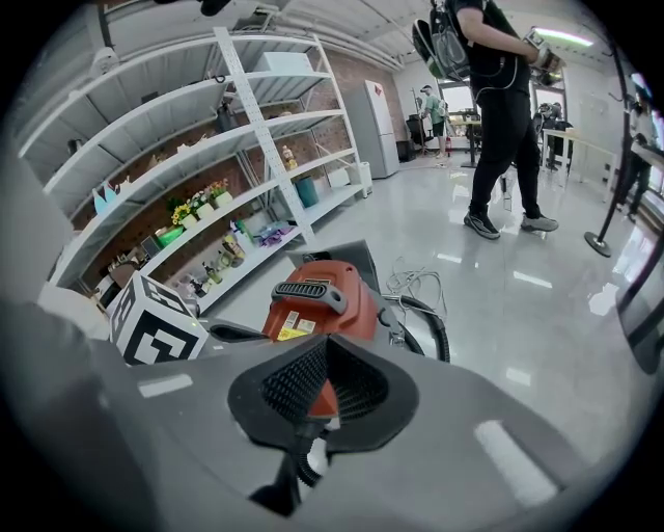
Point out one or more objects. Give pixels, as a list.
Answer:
- vacuum cleaner [310,301]

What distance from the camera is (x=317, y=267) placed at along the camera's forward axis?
32.5cm

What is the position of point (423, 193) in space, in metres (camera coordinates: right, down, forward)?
(0.994, -0.741, 1.454)

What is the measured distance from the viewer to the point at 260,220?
1.574 metres

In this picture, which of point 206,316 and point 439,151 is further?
point 439,151

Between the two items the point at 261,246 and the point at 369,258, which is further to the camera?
the point at 261,246

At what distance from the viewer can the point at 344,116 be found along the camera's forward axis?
1.233 metres

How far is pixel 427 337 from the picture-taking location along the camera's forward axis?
0.503m

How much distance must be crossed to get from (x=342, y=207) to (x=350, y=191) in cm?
21.4

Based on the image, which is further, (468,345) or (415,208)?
(415,208)

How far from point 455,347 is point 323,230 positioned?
131.0 cm

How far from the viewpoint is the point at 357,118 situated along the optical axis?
179.5cm

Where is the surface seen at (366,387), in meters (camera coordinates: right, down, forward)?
(0.019, 0.066, 0.071)

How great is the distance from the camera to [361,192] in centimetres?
183.8

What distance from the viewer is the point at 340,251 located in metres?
0.406

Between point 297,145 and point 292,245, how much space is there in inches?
51.00

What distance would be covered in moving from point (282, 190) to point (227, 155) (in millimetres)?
776

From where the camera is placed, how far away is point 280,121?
87.3cm
